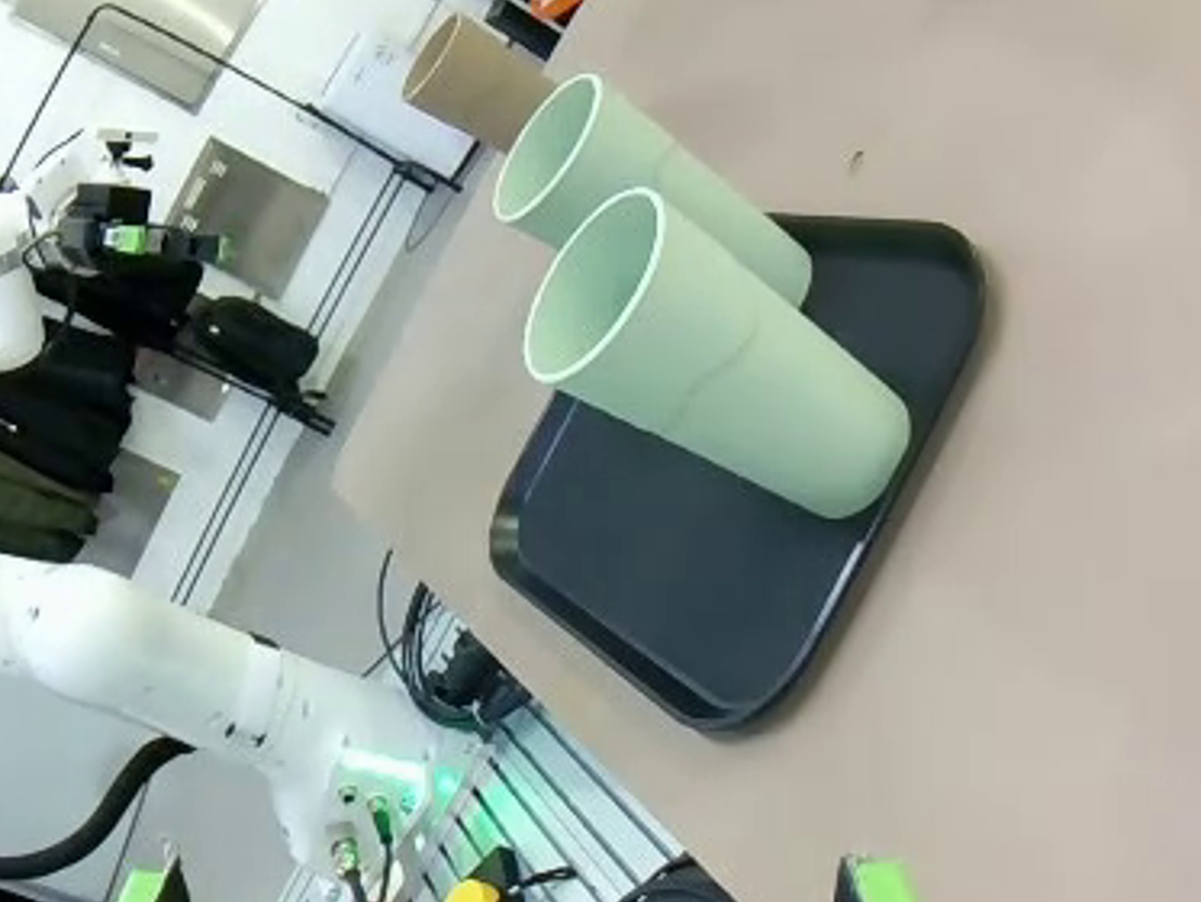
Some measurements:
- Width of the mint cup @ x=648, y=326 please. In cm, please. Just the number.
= 7.1
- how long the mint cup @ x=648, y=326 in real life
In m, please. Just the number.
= 0.172
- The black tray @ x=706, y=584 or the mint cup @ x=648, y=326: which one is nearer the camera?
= mint cup
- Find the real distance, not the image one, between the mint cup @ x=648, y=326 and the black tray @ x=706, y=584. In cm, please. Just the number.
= 19.3
